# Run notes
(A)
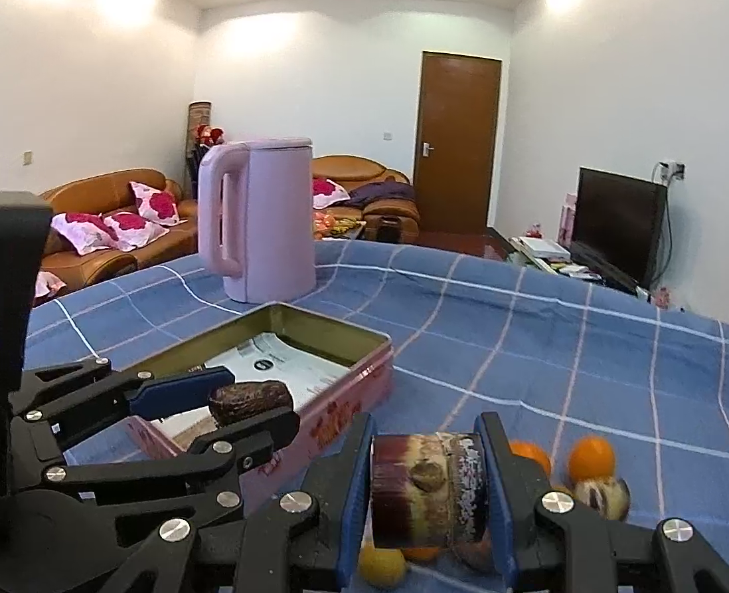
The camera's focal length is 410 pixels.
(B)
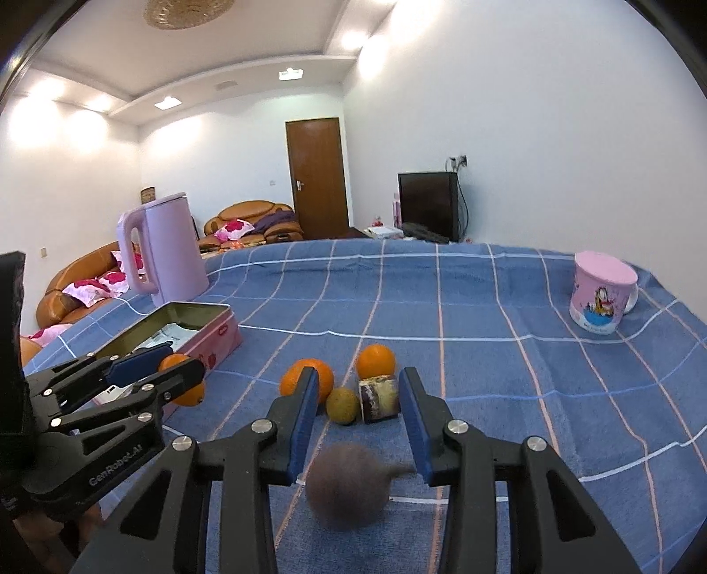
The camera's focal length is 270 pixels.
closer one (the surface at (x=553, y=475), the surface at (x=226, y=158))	the surface at (x=553, y=475)
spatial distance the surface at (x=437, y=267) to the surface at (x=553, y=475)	0.4 m
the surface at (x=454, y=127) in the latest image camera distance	1.4 m
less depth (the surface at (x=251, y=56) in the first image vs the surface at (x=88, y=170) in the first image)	the surface at (x=88, y=170) in the first image
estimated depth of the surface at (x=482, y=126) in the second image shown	1.2 m
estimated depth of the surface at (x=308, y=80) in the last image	3.2 m
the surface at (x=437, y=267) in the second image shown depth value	0.4 m
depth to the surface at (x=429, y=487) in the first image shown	0.1 m
